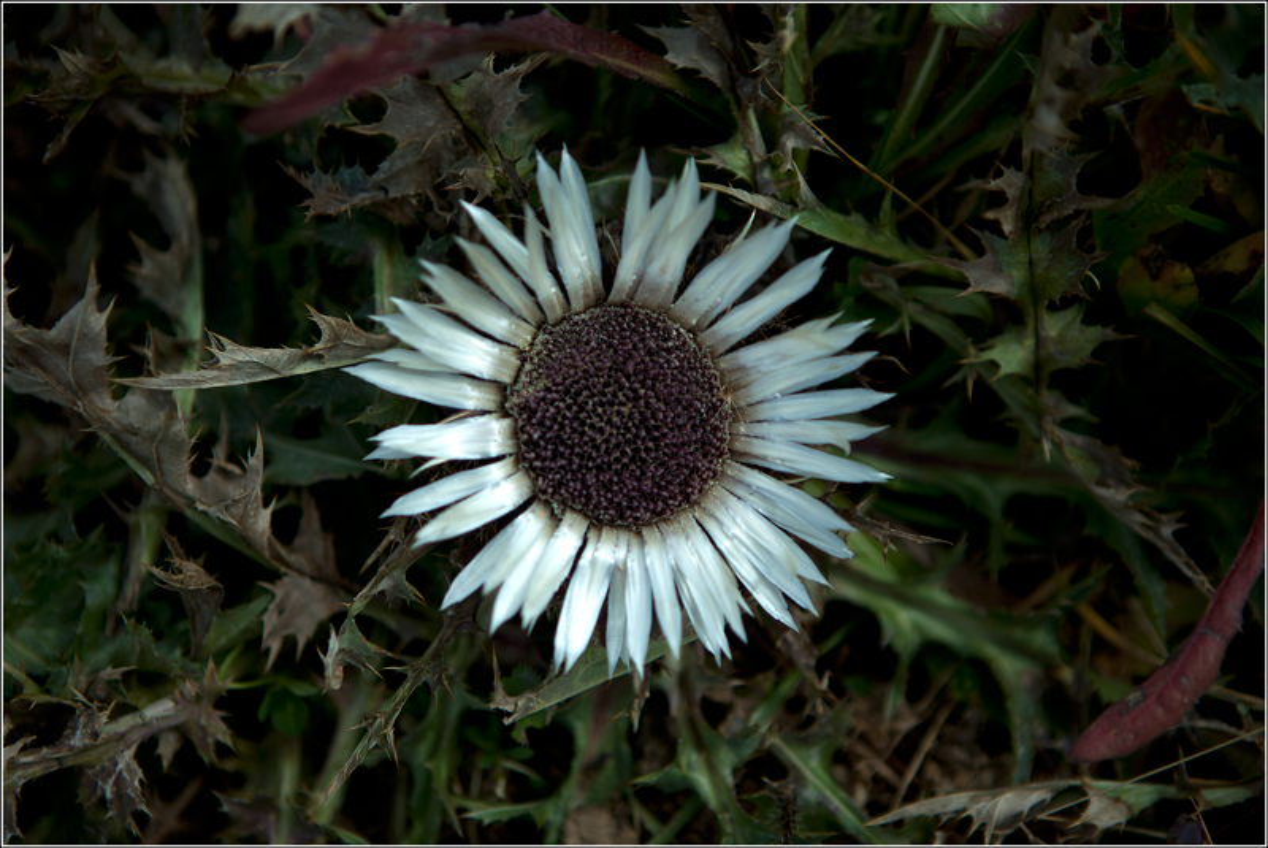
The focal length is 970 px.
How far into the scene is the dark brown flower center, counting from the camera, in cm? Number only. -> 16.9
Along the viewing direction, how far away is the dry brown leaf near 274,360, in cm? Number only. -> 15.9
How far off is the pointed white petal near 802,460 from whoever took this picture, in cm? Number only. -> 16.8
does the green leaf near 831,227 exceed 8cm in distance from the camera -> yes
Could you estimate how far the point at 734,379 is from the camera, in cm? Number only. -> 17.4
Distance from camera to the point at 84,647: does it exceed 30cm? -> no
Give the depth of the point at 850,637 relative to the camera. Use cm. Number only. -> 22.4
